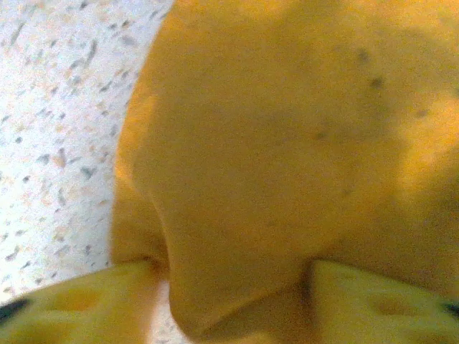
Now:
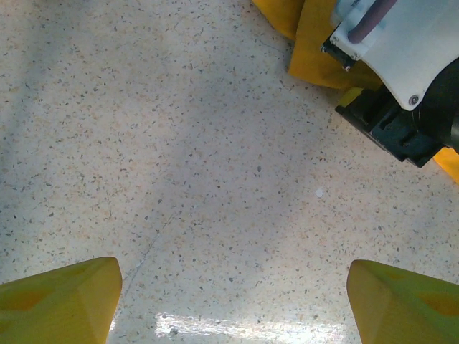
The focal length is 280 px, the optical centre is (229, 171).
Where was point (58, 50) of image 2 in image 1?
out of view
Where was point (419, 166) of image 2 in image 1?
moved
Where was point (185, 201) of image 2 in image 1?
out of view
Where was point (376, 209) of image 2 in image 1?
out of view
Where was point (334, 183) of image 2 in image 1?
out of view
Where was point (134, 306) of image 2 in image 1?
out of view
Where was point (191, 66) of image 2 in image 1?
[62, 158]
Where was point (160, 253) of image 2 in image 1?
out of view
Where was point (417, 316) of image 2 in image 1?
on the gripper
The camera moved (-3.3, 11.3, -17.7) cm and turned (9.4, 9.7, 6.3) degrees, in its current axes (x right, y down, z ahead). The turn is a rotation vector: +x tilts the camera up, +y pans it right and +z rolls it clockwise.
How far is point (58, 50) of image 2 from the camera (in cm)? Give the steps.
Same point in image 1: out of view, so can't triangulate
Depth ≈ 24.0 cm
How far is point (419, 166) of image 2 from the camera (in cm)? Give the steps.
Same point in image 1: it moved, so can't triangulate
Depth ≈ 20.6 cm
